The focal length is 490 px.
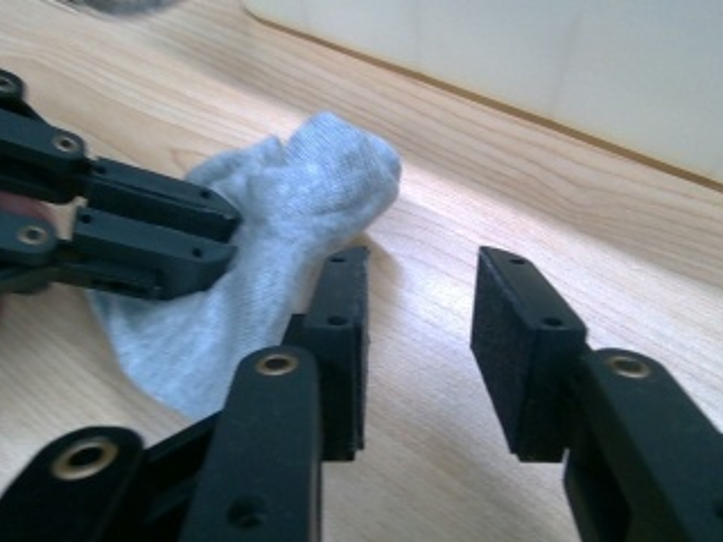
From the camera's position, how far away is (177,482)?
6.2 cm

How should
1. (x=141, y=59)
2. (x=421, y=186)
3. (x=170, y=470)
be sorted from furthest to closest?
(x=141, y=59) > (x=421, y=186) > (x=170, y=470)

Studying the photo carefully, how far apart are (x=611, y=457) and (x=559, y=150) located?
14.5cm

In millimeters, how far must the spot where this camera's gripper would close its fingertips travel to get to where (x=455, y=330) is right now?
39

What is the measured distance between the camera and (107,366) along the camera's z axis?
0.150 metres

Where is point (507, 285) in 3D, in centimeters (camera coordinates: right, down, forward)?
(2.6, 0.3, 8.6)

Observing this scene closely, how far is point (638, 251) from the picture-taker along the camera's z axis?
6.05 inches

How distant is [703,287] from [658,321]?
2.0 centimetres

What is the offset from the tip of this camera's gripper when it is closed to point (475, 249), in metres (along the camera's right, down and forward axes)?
(0.024, -0.013, 0.048)

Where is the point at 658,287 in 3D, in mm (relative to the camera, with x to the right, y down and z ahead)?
(91, 5, 147)

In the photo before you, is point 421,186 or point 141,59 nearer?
point 421,186

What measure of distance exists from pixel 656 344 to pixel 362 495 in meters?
0.093

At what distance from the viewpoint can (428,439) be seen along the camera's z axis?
130 mm

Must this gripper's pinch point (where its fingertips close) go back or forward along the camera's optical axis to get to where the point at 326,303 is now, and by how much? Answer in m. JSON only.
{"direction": "back", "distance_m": 0.032}

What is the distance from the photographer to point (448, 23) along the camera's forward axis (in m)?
0.173

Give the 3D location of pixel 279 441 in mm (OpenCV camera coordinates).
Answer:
(-9, 19, 54)

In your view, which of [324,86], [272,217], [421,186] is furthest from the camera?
[324,86]

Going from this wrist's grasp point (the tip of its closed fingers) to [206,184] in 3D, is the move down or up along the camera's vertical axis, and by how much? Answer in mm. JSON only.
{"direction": "up", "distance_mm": 34}

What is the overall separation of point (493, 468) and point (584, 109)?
123 millimetres

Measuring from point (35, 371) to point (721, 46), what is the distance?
0.217m

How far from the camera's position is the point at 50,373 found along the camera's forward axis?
0.150 meters

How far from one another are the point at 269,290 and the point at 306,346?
0.034 m

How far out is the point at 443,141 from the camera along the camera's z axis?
0.612 feet

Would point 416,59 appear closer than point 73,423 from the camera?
No

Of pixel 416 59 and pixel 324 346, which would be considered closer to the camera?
pixel 324 346

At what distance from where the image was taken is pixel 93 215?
12.8 centimetres

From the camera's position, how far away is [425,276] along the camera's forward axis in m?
0.156
